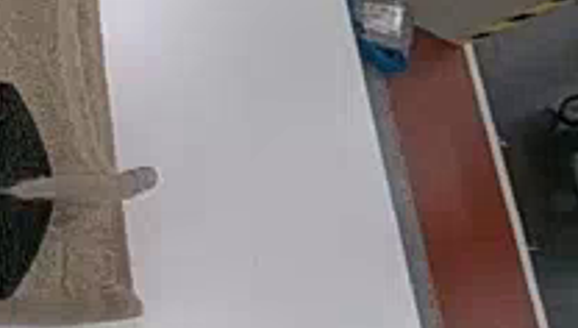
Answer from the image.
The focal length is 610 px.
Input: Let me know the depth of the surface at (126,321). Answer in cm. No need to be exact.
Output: around 27 cm
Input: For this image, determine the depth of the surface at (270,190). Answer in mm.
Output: around 373 mm
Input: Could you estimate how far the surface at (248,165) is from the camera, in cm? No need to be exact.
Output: around 36 cm
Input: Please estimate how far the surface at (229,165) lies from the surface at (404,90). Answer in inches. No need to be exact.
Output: around 86 in
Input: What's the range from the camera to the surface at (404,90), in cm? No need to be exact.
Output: around 247 cm
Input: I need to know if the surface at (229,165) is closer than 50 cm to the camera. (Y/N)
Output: Y
